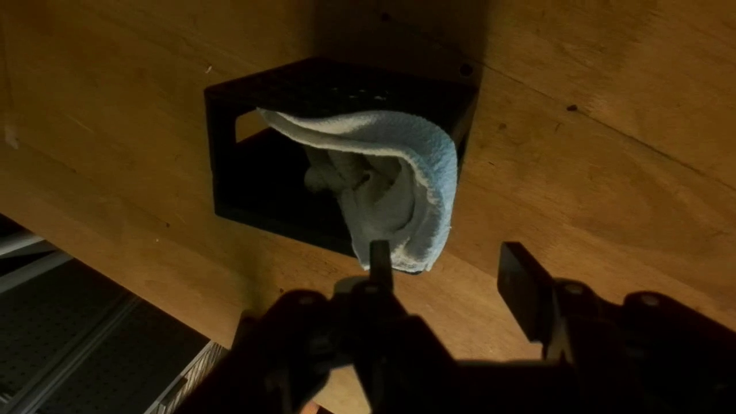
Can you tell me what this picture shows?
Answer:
It shows a view past a dark gripper of a black open container with a pale, crumpled cloth in it, resting on a wooden surface.
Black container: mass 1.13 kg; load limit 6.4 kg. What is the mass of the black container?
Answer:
The black container has a mass of 1.13 kg.
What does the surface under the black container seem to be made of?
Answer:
It seems to be made of wood.
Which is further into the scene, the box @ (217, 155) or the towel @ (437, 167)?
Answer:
the box
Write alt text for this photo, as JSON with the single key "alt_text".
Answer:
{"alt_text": "A pale cloth bunched up in a black open container on a wooden surface, with dark gripper fingers at the bottom edge."}
